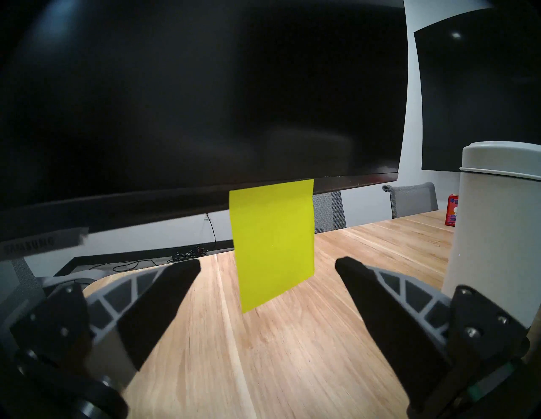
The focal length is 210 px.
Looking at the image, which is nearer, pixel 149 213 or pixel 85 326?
pixel 85 326

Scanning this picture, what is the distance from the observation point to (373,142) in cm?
22.7

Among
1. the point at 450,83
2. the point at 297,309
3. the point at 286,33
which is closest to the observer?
the point at 286,33

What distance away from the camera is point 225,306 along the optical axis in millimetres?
352

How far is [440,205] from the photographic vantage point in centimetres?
128.1

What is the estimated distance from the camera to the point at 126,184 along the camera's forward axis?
0.252 feet

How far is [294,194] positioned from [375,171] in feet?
0.532

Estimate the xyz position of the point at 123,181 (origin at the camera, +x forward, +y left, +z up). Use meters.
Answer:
(0.076, 0.058, 0.011)

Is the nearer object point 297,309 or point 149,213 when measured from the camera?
point 149,213

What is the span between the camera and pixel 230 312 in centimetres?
33.6

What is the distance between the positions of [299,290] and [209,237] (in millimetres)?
2115

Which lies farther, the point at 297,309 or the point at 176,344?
the point at 297,309

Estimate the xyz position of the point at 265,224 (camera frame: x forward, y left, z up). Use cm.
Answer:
(13.1, 0.2, -1.1)

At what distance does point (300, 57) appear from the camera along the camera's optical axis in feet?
0.409

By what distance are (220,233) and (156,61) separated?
239.9cm

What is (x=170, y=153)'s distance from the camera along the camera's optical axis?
0.284ft

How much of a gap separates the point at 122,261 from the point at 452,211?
110.21 inches

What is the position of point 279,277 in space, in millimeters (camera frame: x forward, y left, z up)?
(142, -8, -49)

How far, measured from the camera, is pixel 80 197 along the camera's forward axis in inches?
2.60

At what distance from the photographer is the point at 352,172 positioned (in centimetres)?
20.7

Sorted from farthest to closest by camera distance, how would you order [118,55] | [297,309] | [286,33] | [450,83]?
[450,83], [297,309], [286,33], [118,55]

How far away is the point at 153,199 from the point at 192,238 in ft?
7.839

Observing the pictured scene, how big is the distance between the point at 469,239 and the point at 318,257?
0.357 m
